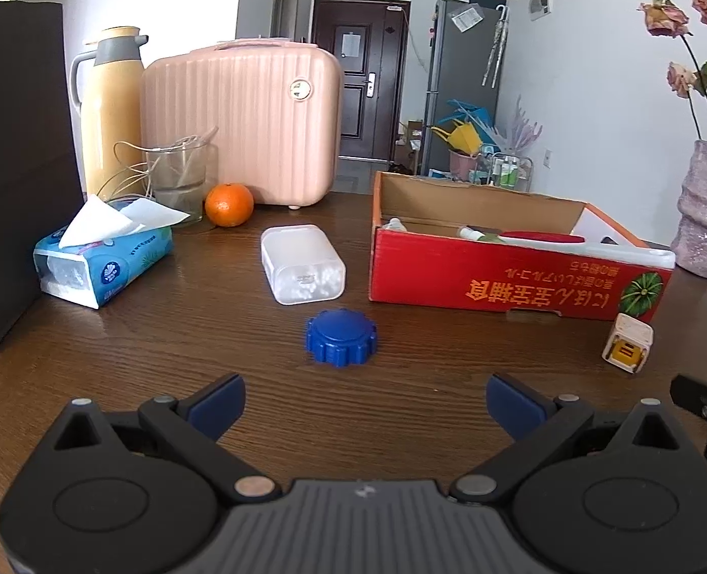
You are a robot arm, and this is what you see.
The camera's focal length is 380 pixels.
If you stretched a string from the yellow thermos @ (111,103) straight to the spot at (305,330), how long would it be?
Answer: 51 centimeters.
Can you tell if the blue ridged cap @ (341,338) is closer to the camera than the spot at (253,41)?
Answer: Yep.
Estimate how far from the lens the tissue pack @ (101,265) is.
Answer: 29 centimeters.
